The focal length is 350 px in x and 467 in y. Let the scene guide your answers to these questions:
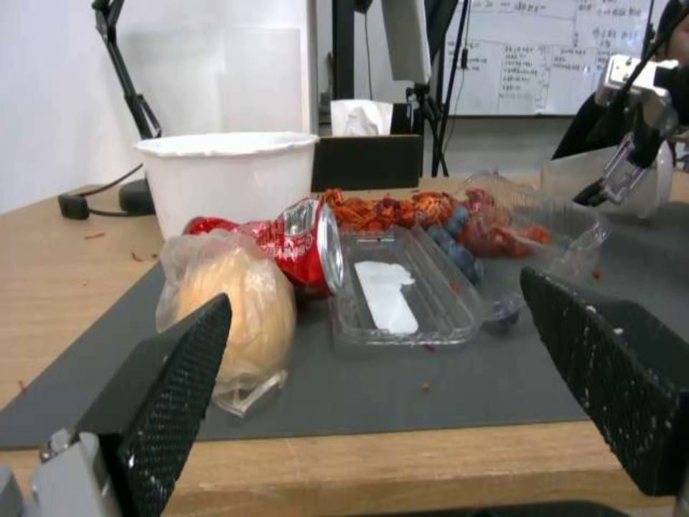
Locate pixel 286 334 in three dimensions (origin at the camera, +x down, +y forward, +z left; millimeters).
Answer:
(33, 228, 36)

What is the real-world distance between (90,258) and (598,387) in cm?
49.1

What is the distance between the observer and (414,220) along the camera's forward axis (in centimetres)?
43.5

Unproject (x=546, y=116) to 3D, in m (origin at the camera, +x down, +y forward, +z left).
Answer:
(-0.833, 2.602, -1.524)

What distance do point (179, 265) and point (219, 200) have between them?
6.49 inches

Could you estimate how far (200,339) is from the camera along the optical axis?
0.323 ft

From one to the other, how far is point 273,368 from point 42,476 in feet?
0.50

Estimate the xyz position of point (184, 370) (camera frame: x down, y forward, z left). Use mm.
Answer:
(20, 90, 40)

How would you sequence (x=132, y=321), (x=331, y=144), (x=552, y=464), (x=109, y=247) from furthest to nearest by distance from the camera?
(x=331, y=144), (x=109, y=247), (x=132, y=321), (x=552, y=464)

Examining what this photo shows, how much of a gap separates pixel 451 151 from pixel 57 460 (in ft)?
9.75

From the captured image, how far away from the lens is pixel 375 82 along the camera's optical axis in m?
2.45

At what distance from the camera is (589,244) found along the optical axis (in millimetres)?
242

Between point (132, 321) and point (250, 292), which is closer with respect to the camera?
point (250, 292)

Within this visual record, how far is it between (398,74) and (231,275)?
4.905 ft

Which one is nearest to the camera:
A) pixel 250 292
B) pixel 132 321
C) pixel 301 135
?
pixel 250 292

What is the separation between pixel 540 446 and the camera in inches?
7.04

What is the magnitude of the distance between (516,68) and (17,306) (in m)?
2.85

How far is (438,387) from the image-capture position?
0.22 metres

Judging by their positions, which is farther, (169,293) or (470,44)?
(470,44)

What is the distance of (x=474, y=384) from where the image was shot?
220 millimetres

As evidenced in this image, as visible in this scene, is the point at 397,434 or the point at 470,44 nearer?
the point at 397,434

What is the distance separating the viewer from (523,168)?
2.85 meters

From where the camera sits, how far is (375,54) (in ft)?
7.83
